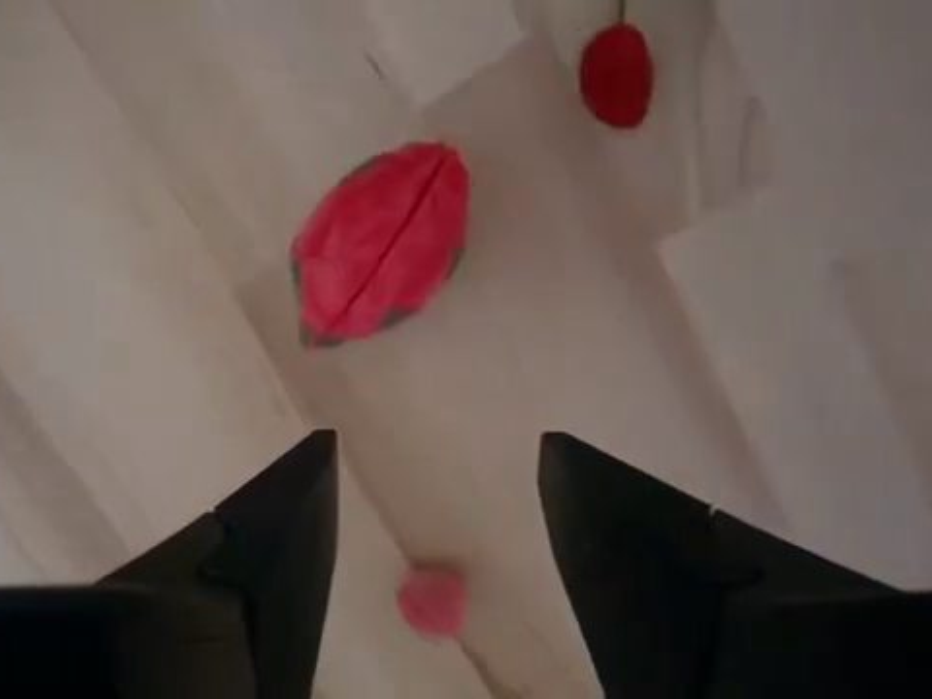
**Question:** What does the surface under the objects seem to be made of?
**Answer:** It seems to be made of pale wood or a wood-look material.

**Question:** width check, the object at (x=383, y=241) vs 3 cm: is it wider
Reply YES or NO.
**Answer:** YES.

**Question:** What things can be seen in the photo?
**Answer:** Three red or pink objects, a pale wood-look surface, and two dark gripper fingers.

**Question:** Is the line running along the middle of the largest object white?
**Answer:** No, the line along its middle is dark.

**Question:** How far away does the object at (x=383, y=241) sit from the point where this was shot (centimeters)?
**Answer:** Around 18.0 cm.

